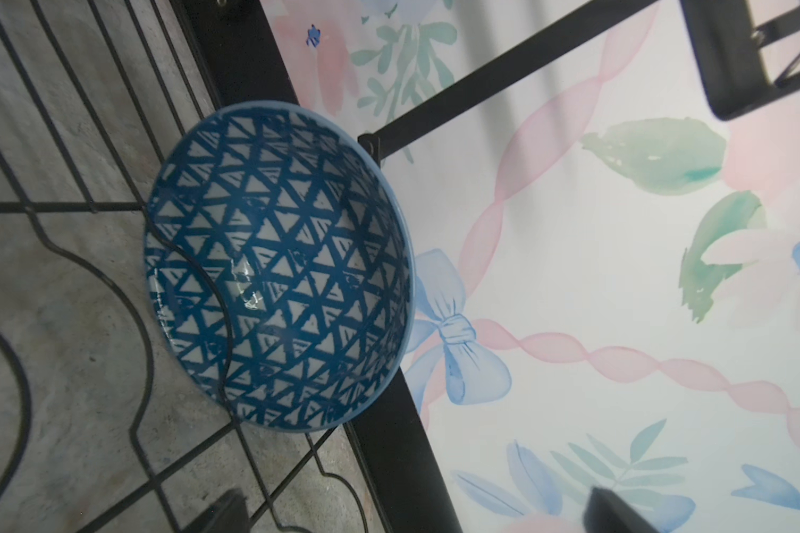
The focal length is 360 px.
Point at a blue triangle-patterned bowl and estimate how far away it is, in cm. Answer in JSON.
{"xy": [278, 262], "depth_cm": 17.8}
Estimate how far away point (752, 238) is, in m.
0.246
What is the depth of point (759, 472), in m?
0.297
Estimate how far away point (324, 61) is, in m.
0.268
